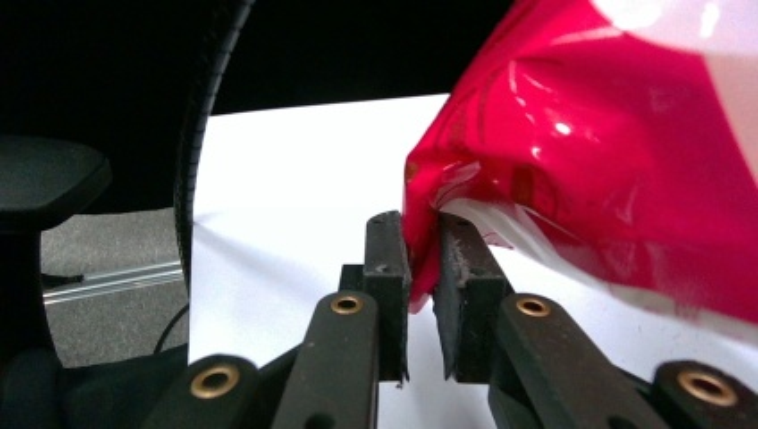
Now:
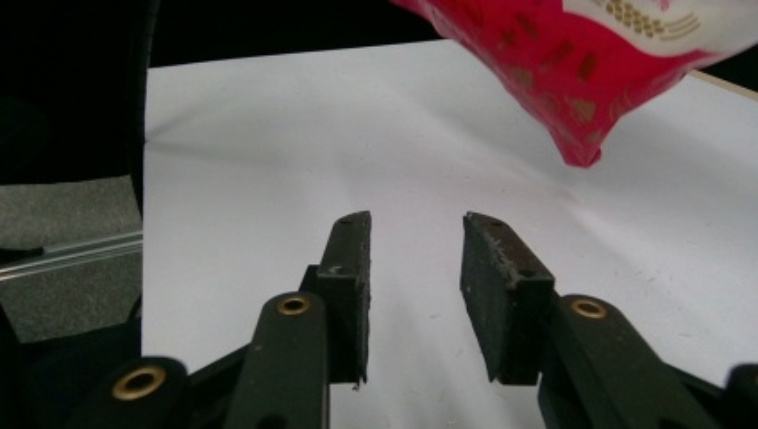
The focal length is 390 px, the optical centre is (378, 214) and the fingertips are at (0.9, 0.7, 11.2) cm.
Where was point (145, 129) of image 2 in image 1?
[196, 179]
